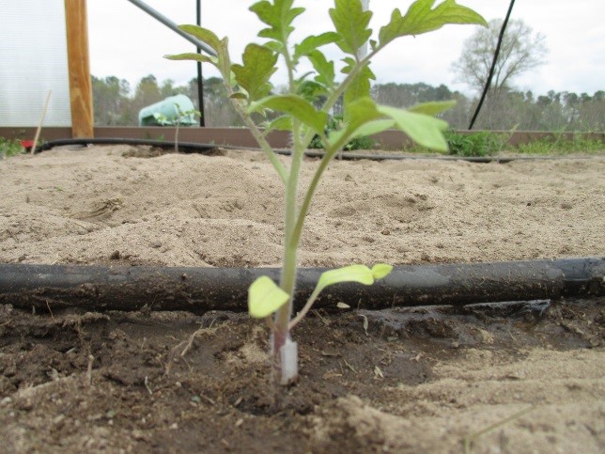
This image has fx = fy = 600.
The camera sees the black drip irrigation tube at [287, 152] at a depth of 1.79 metres.
